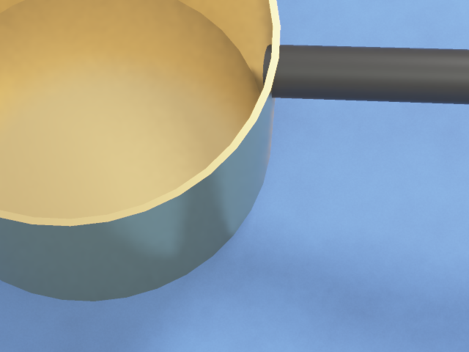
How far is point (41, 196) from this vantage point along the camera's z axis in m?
0.680

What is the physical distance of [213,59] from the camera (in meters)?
0.708

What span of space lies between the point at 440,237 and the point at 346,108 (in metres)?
0.076

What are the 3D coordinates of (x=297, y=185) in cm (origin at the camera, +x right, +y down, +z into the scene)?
(2.9, 0.5, 68.5)

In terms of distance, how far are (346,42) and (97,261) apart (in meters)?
0.179

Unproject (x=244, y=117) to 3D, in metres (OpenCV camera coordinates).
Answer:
(0.005, -0.027, 0.695)

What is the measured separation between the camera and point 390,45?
0.714 metres

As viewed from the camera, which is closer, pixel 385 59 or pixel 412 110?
pixel 385 59

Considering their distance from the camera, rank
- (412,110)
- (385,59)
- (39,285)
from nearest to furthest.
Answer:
1. (385,59)
2. (39,285)
3. (412,110)

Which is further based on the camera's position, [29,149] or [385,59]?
[29,149]

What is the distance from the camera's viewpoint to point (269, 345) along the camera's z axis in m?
0.654

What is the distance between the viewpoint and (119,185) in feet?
2.235

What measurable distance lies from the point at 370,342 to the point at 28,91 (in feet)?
0.653

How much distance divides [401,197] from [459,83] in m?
0.106

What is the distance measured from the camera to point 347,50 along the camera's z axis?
23.66 inches

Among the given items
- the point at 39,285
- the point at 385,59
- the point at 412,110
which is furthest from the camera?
the point at 412,110

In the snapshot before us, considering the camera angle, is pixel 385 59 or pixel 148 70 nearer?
pixel 385 59

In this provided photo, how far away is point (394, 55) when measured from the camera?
1.951ft

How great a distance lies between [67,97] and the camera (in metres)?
0.700

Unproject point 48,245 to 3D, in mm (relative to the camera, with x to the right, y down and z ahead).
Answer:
(-74, 28, 597)

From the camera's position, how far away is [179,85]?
2.303 feet

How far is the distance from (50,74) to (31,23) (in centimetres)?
3.0
